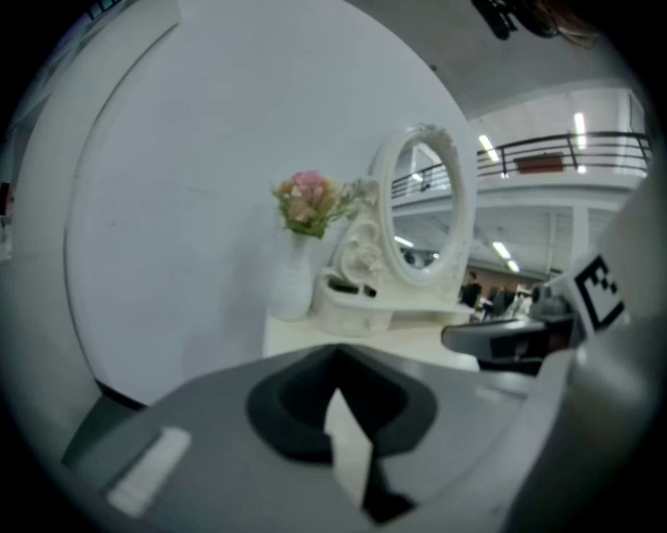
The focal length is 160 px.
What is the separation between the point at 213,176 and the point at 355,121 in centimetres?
47.6

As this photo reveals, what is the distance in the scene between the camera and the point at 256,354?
42.2 centimetres

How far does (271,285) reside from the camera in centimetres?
34.5

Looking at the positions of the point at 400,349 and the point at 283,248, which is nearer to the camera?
the point at 400,349

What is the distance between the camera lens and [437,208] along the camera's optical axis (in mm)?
3146

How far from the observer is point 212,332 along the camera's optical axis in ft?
1.218

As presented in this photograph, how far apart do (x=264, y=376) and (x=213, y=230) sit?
425 millimetres

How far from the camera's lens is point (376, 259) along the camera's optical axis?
0.460 meters

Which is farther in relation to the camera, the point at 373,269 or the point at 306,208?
the point at 373,269

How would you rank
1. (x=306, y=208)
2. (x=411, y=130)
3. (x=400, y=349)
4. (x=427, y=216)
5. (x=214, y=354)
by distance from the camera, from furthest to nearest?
(x=427, y=216) > (x=411, y=130) > (x=214, y=354) > (x=400, y=349) > (x=306, y=208)

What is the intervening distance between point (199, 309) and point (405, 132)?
870mm

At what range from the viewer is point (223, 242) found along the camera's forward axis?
1.161 feet

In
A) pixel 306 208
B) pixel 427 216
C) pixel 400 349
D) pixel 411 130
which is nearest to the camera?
pixel 306 208

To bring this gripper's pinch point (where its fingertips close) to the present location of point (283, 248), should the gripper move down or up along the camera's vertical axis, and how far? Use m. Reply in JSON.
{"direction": "up", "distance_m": 0.103}

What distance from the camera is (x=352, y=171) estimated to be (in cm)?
44.4

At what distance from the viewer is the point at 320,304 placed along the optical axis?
37.8cm

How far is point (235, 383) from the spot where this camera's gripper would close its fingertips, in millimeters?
80

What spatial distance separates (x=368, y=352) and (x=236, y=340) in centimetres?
47.4

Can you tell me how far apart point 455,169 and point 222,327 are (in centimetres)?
111.6

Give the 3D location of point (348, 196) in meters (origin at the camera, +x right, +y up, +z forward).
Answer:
(0.028, 0.142, 0.298)

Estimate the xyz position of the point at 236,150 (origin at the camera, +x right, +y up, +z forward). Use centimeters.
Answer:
(-26.2, 31.0, 32.0)

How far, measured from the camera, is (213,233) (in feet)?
1.117

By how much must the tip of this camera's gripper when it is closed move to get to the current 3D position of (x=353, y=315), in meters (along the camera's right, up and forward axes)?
(0.034, -0.054, 0.222)

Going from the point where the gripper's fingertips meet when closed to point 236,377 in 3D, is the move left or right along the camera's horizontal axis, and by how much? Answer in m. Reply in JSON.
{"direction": "left", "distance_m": 0.048}

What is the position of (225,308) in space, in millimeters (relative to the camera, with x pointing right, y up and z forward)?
(-303, -117, 378)

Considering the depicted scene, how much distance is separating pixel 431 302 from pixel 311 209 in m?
0.623
